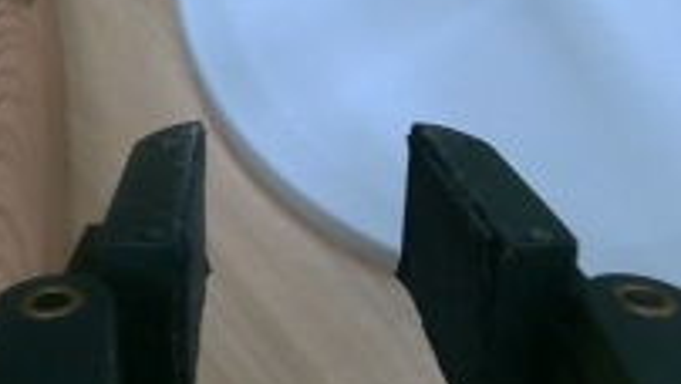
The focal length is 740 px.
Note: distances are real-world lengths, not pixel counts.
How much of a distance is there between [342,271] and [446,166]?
0.10m

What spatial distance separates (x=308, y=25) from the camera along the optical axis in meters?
0.20

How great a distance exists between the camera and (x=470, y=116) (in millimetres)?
192

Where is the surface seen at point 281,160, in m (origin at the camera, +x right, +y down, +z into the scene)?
(-0.015, -0.008, 0.184)

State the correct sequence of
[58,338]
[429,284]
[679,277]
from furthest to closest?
[679,277], [429,284], [58,338]

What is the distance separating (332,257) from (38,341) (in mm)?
126

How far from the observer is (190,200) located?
0.280 feet

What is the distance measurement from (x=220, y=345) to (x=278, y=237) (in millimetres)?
31

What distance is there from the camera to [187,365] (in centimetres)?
7.9

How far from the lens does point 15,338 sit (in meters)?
0.06

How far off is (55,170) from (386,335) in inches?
3.63

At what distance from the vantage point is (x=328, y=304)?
0.18 meters

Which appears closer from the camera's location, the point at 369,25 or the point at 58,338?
the point at 58,338

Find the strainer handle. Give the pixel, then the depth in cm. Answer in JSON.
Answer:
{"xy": [11, 116], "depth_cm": 17.7}

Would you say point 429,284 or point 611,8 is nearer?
point 429,284

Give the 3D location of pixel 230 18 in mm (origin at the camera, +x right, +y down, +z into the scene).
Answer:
(-30, -48, 199)

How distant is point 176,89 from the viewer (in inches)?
7.98

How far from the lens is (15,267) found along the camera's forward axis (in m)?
0.17
